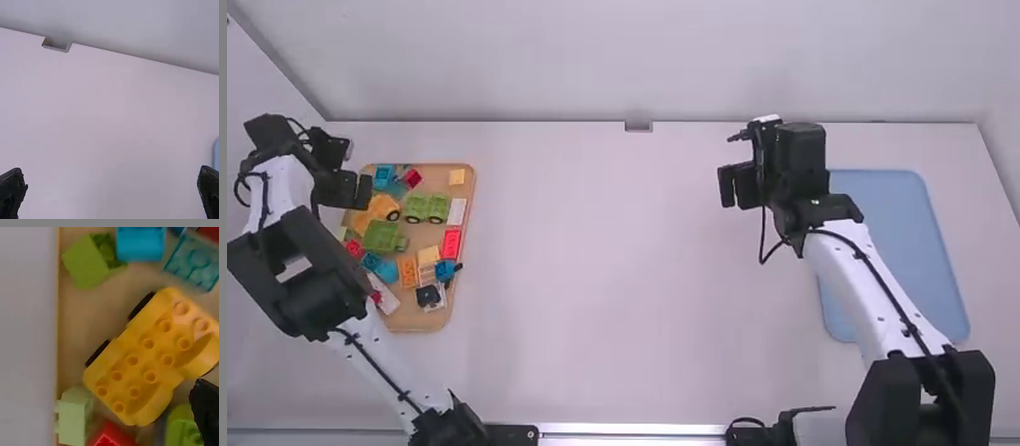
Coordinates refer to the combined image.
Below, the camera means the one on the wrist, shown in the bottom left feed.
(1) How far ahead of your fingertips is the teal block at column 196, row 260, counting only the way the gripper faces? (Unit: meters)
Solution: 0.08 m.
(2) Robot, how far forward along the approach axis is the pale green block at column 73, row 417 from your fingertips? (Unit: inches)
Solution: 2 in.
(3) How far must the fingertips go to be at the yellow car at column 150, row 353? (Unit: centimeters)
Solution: 8 cm.
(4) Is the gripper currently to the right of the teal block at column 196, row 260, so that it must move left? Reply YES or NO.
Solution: NO.
